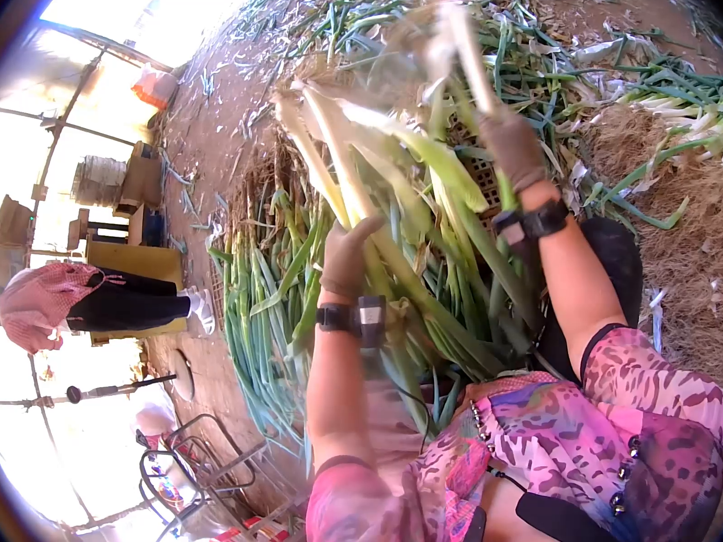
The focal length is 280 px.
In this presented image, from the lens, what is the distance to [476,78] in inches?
12.05

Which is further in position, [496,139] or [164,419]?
[164,419]

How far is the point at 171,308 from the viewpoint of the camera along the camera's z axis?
140.3 centimetres

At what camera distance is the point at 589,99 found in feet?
2.049

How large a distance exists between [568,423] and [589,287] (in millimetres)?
158

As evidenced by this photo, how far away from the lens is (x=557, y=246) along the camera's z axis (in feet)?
0.877

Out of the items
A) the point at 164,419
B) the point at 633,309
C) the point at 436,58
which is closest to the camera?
the point at 633,309

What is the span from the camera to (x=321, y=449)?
307 mm

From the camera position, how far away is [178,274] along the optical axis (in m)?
1.640

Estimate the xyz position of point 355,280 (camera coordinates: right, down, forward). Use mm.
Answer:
(-8, 13, 391)

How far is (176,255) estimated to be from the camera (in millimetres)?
1690

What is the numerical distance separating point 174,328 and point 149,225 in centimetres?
86.5

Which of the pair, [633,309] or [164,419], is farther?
[164,419]

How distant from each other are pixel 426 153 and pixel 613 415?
30.1cm

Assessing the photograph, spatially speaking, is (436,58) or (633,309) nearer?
(633,309)

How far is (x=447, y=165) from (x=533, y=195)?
0.393 feet

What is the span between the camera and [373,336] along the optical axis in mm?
369

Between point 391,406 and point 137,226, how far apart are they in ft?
8.113

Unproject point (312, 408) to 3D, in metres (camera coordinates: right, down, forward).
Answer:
(-0.068, 0.180, 0.335)

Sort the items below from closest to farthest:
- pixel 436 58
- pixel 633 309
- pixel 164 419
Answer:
pixel 633 309, pixel 436 58, pixel 164 419

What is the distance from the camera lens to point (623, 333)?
196 mm

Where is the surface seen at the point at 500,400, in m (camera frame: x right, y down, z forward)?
(0.183, 0.173, 0.310)

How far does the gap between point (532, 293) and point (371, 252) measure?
26.0cm
